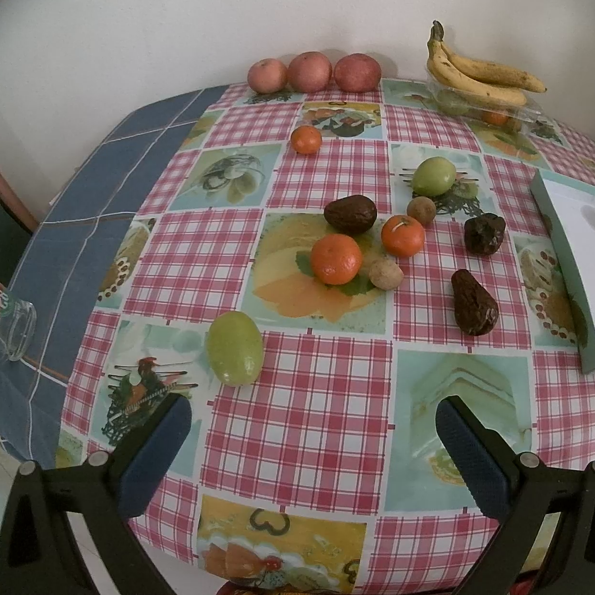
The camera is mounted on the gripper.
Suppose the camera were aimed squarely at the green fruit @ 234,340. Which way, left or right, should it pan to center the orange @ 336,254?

right

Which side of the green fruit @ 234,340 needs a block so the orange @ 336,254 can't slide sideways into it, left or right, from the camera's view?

right

